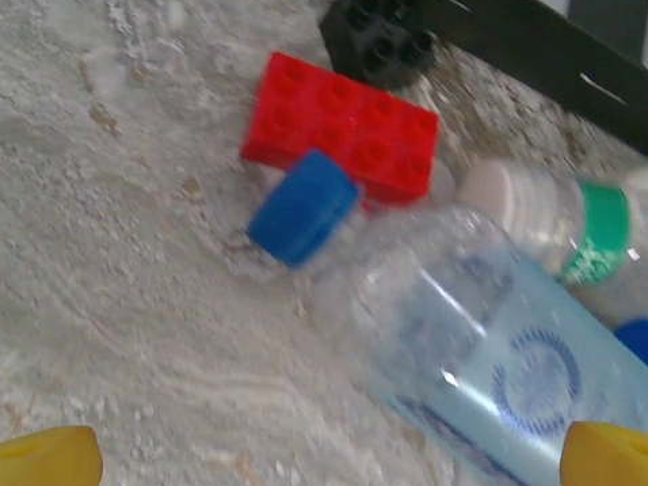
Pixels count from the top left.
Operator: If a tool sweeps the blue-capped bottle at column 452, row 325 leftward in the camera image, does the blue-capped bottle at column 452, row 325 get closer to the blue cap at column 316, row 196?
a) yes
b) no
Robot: a) yes
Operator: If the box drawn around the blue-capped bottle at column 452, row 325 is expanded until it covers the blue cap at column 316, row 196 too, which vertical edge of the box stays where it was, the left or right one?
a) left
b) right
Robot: b) right
